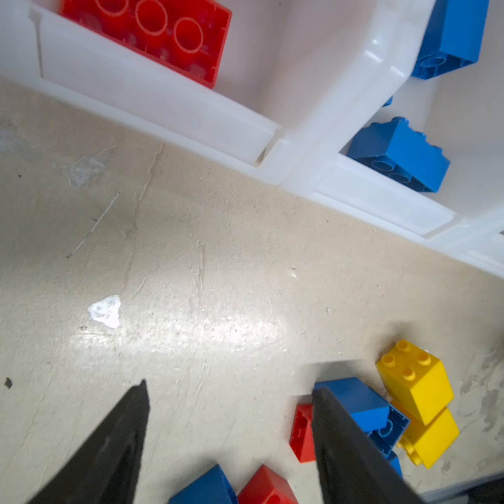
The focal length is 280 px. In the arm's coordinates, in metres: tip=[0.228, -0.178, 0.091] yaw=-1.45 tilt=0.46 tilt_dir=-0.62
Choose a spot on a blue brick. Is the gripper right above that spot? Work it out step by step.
Blue brick: at (363, 403)
Going straight down, the gripper lands at: (183, 316)
Error right in the image: about 0.119 m
Error up in the image: about -0.064 m
Image right, in the arm's axes = (cos(yaw), sin(yaw)) = (cos(-1.45), sin(-1.45)) = (0.121, -0.993)
Image up, in the arm's axes = (-sin(yaw), cos(yaw)) = (0.993, 0.121)
Move = error right * image right + error up * image up = 0.119 * (0.121, -0.993) + (-0.064) * (0.993, 0.121) = (-0.049, -0.126) m
Goal = tip + move = (0.228, -0.178) + (-0.049, -0.126) = (0.179, -0.304) m
Length of the move = sqrt((-0.049)^2 + (-0.126)^2) = 0.135 m
Lined up (within 0.02 m)? 0.135 >= 0.02, so no
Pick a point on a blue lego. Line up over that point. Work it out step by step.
Blue lego: at (453, 35)
Going straight down, the gripper lands at: (183, 316)
Error right in the image: about 0.142 m
Error up in the image: about 0.147 m
Image right, in the arm's axes = (cos(yaw), sin(yaw)) = (cos(-1.45), sin(-1.45)) = (0.121, -0.993)
Image up, in the arm's axes = (-sin(yaw), cos(yaw)) = (0.993, 0.121)
Move = error right * image right + error up * image up = 0.142 * (0.121, -0.993) + 0.147 * (0.993, 0.121) = (0.163, -0.123) m
Goal = tip + move = (0.228, -0.178) + (0.163, -0.123) = (0.391, -0.301) m
Length of the move = sqrt(0.163^2 + (-0.123)^2) = 0.204 m
Lined up before the move (within 0.02 m)? 0.204 >= 0.02, so no
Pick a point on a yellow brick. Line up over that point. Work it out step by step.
Yellow brick: at (411, 370)
Going straight down, the gripper lands at: (183, 316)
Error right in the image: about 0.159 m
Error up in the image: about -0.049 m
Image right, in the arm's axes = (cos(yaw), sin(yaw)) = (cos(-1.45), sin(-1.45)) = (0.121, -0.993)
Image up, in the arm's axes = (-sin(yaw), cos(yaw)) = (0.993, 0.121)
Move = error right * image right + error up * image up = 0.159 * (0.121, -0.993) + (-0.049) * (0.993, 0.121) = (-0.029, -0.164) m
Goal = tip + move = (0.228, -0.178) + (-0.029, -0.164) = (0.199, -0.342) m
Length of the move = sqrt((-0.029)^2 + (-0.164)^2) = 0.167 m
Lined up before the move (within 0.02 m)? 0.167 >= 0.02, so no
